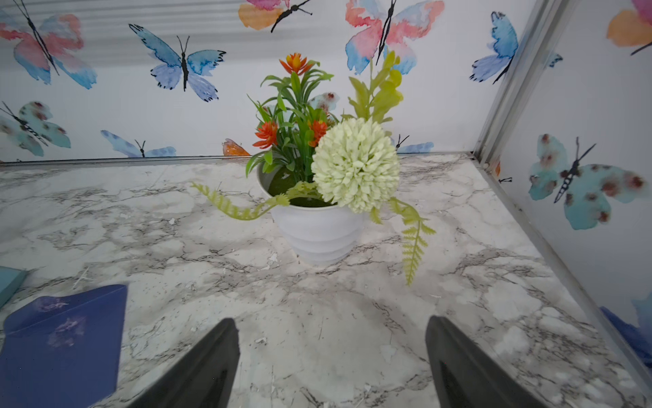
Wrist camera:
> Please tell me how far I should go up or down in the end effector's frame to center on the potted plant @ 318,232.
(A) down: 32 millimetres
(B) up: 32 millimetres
(A) down: 32 millimetres
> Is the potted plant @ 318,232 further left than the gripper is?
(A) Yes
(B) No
(A) Yes
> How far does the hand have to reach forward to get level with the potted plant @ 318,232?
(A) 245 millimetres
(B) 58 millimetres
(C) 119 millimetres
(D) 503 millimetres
(C) 119 millimetres
